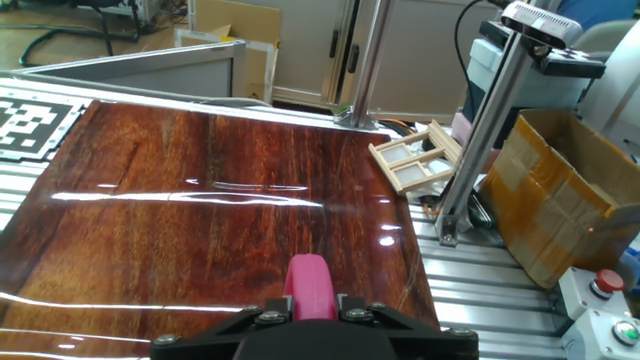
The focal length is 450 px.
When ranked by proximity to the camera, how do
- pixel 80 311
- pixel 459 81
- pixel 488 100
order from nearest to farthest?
pixel 80 311 < pixel 488 100 < pixel 459 81

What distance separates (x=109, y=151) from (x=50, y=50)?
8.272 feet

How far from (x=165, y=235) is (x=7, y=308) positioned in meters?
0.20

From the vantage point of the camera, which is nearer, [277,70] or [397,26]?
[397,26]

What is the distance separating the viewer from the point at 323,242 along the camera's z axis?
0.69 meters

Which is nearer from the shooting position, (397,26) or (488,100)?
(488,100)

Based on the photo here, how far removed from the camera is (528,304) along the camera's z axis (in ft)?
2.20

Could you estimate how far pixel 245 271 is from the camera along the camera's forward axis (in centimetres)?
62.9

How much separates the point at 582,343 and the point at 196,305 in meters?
0.50

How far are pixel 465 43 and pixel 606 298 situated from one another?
183.2 centimetres

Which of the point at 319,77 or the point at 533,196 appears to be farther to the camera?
the point at 319,77

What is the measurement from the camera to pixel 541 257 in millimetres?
682

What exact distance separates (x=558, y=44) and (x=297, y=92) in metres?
2.01

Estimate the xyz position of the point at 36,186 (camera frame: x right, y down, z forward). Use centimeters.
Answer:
(-43.4, 1.6, 68.7)

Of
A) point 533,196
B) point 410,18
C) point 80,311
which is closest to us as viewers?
point 80,311

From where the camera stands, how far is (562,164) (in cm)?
63.0

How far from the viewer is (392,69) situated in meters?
2.29

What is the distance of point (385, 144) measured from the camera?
2.902 ft

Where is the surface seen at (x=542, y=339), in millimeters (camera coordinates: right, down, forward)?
(304, 227, 629)

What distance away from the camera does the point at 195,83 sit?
1280 mm

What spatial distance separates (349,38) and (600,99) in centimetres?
158.1

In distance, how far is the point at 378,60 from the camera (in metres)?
0.88

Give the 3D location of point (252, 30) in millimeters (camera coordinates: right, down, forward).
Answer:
(-340, -702, 2185)
